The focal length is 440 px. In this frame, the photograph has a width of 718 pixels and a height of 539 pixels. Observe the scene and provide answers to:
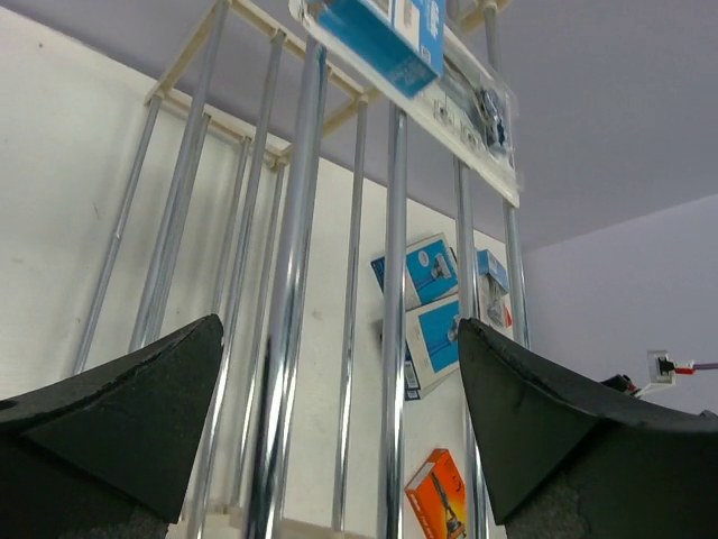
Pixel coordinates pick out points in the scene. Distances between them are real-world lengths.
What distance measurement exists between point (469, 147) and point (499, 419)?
206 millimetres

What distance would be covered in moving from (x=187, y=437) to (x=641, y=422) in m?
0.105

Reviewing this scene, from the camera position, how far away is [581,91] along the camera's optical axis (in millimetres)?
581

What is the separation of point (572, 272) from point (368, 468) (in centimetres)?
71.4

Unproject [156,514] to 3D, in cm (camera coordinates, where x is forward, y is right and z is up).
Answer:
(10.0, -4.6, -5.5)

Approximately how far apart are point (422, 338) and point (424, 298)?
0.102 m

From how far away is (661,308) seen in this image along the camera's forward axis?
35.32 inches

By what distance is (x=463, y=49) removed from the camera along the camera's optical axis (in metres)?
0.286

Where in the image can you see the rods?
(297, 281)

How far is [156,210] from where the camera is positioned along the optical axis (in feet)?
1.637

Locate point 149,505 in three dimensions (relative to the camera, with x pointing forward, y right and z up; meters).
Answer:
(0.097, -0.046, -0.052)

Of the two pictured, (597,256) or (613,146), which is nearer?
(613,146)

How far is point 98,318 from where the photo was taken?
430mm

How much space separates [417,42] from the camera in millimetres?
220

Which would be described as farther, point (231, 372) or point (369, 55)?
point (231, 372)

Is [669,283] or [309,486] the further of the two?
[669,283]

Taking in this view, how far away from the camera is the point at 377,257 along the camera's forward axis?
736 millimetres

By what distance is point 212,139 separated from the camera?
22.58 inches
